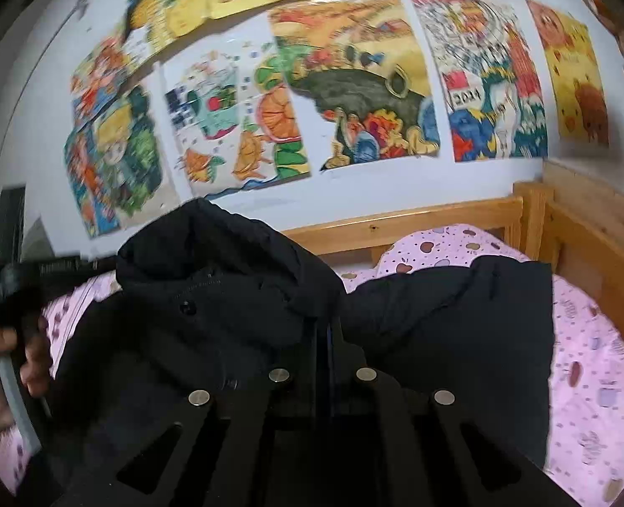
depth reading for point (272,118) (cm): 43.2
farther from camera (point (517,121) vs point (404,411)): point (517,121)
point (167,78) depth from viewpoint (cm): 40.4
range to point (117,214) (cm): 58.0
